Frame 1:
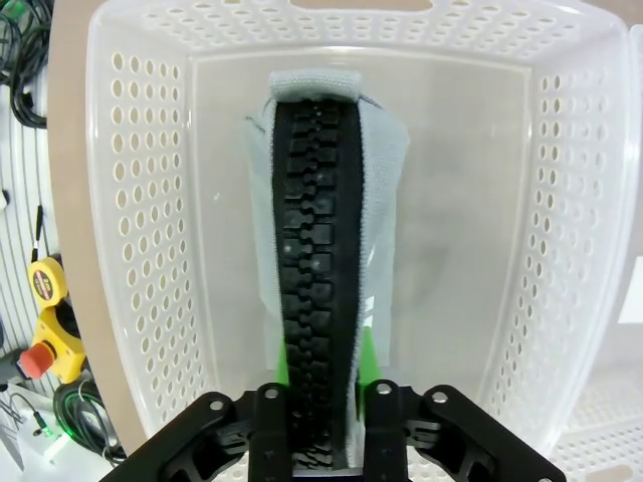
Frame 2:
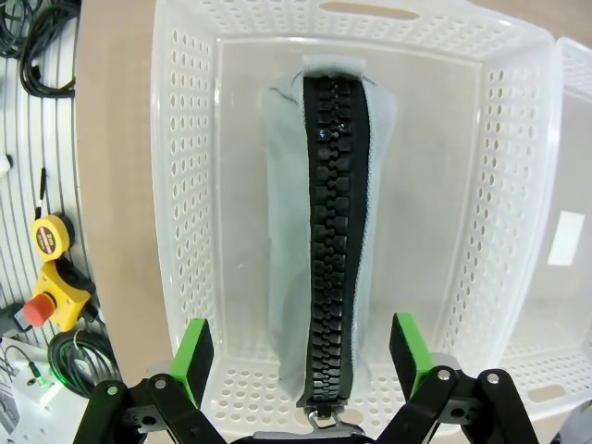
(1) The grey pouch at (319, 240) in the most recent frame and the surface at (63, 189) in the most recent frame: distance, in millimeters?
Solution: Straight line: 409 mm.
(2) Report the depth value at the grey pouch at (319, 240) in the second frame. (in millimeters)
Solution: Maybe 144 mm.
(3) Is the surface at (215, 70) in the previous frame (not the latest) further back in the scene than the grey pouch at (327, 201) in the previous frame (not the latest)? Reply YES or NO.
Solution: YES.
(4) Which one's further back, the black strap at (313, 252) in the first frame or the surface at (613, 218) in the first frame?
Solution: That's the surface at (613, 218) in the first frame.
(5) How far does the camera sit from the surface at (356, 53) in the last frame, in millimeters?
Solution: Roughly 201 mm.
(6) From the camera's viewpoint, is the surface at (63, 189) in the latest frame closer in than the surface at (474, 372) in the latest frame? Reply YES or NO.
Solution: NO.
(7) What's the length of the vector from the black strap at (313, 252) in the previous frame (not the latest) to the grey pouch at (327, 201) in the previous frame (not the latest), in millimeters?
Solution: 13 mm or so.
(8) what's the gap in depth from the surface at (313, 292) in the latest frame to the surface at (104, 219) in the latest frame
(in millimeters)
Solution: By about 96 mm.
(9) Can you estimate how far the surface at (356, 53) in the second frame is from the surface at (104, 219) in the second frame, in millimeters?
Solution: Somewhere around 231 mm.
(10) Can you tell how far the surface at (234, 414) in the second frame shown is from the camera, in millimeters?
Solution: I'd say 228 mm.
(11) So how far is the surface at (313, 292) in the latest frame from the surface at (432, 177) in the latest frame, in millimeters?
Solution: Estimated: 133 mm.
